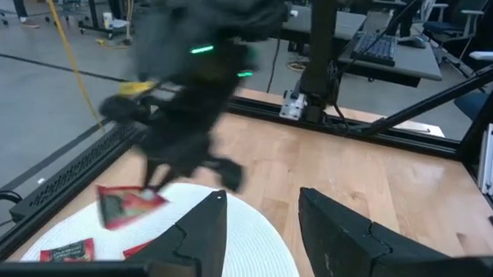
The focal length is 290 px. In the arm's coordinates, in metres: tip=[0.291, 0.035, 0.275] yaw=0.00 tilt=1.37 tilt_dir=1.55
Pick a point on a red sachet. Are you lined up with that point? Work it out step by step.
Red sachet: pixel (78, 252)
Going straight down, the gripper lands: below the picture
Error right in the picture ≈ -0.194 m
Error up in the picture ≈ 0.167 m
Picture right, in the arm's axes = (cos(yaw), sin(yaw)) = (cos(0.00), sin(0.00)) = (1.000, 0.000)
Picture up, in the arm's axes = (-sin(yaw), cos(yaw)) = (0.000, 1.000)
Move = error right * picture right + error up * picture up = -0.194 * (1.000, 0.000) + 0.167 * (0.000, 1.000) = (-0.194, 0.167) m
Target = tip + move = (0.291, 0.035) + (-0.194, 0.167) = (0.097, 0.202) m
Distance to move = sqrt((-0.194)^2 + 0.167^2) = 0.256 m
Lined up (within 0.02 m)? 0.256 >= 0.02, so no
